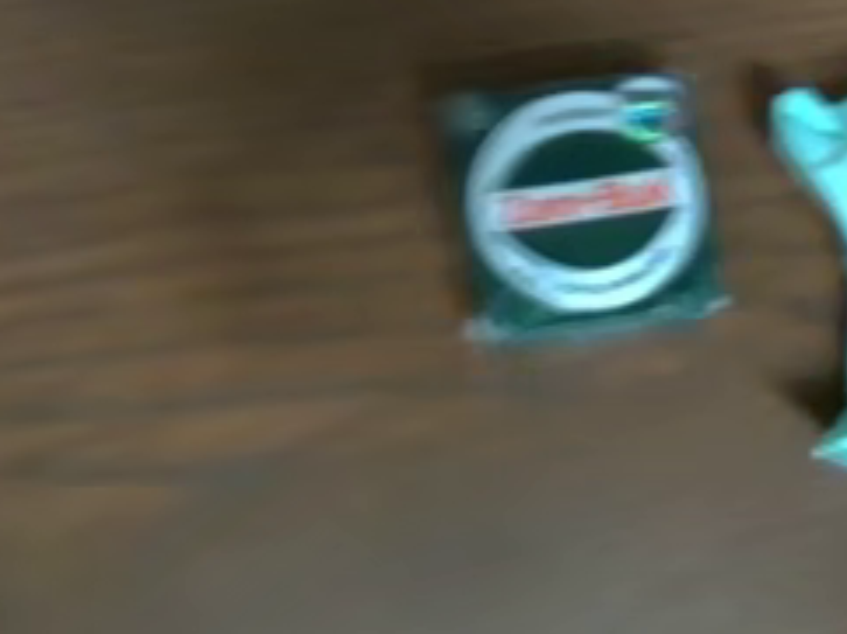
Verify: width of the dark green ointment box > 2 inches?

yes

